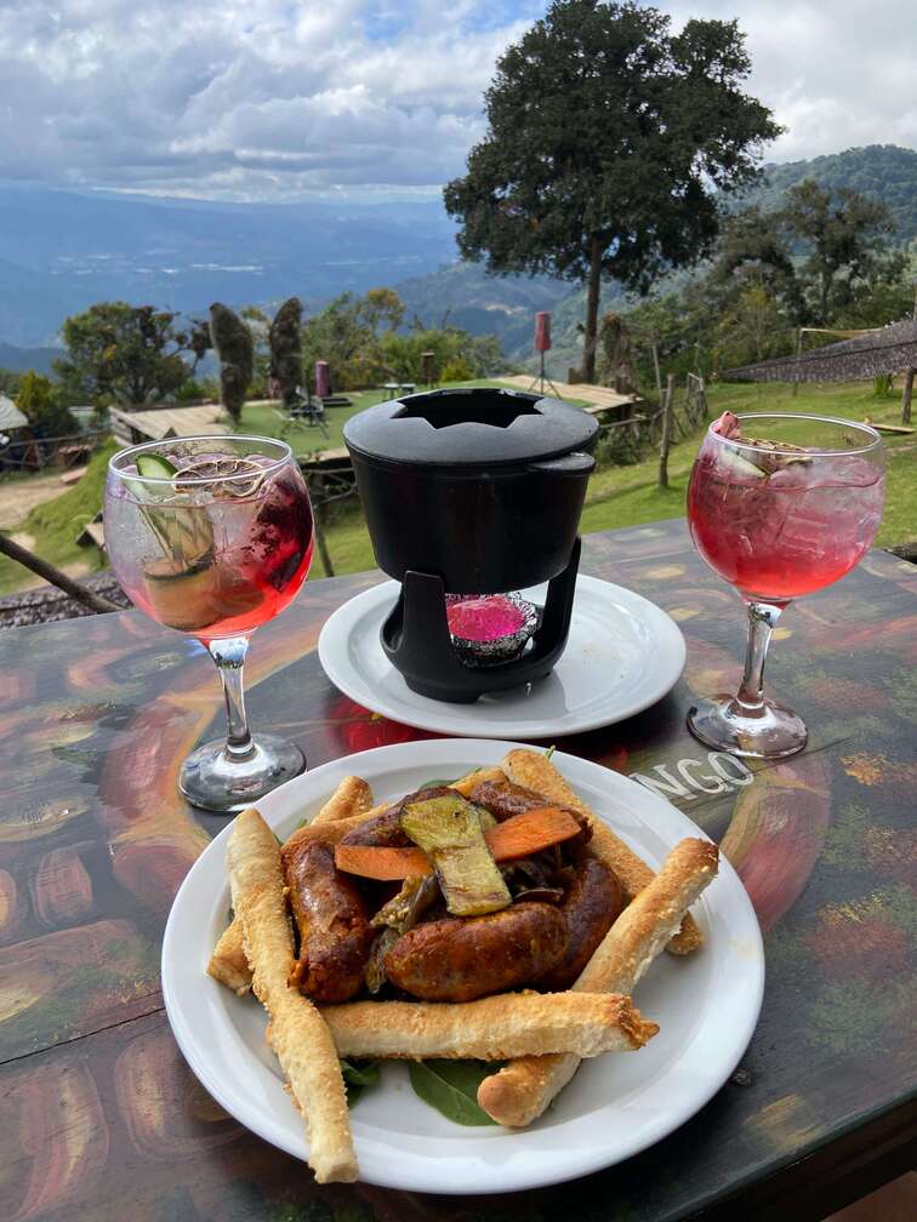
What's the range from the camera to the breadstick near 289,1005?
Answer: 0.466 m
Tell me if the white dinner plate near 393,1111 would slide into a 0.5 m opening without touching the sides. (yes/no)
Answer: yes
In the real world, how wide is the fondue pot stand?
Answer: 0.127 m
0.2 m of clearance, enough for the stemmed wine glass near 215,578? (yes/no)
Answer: yes
